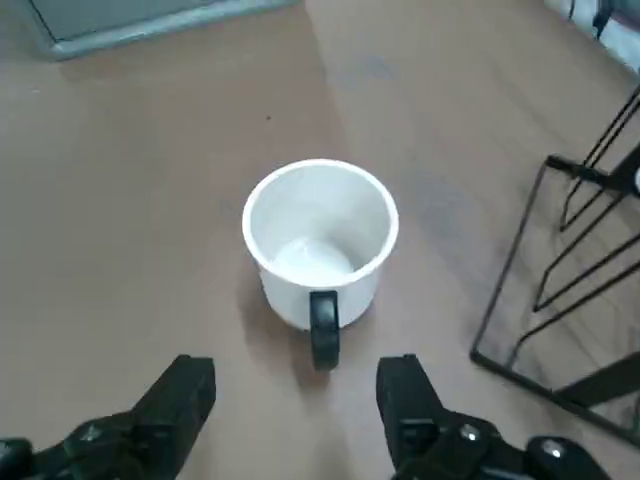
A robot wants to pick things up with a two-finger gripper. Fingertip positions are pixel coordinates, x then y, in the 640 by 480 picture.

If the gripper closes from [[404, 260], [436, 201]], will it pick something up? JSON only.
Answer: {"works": false, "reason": "finger_hits_object"}

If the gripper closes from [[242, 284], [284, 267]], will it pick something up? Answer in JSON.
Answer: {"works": true}

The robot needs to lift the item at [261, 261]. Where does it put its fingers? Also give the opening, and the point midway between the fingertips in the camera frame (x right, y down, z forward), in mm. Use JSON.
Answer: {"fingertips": [[244, 322], [318, 266]], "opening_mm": 58, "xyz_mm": [-25, 30, 240]}

